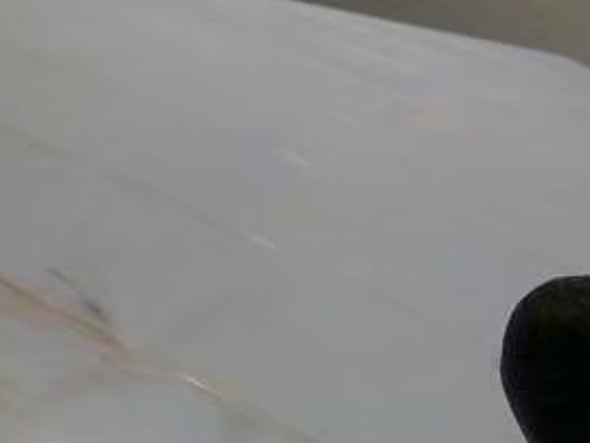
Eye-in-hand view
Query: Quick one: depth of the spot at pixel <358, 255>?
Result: Close to 395 millimeters.
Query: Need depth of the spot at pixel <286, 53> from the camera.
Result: Roughly 723 millimeters.
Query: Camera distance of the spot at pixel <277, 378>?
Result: I'd estimate 293 millimeters.
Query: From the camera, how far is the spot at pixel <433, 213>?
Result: The depth is 469 millimeters.
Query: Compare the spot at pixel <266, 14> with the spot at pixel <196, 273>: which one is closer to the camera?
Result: That would be the spot at pixel <196, 273>.
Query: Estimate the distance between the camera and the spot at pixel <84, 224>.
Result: I'd say 349 millimeters.
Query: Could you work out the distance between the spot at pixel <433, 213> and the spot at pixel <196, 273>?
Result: Estimated: 171 millimeters.
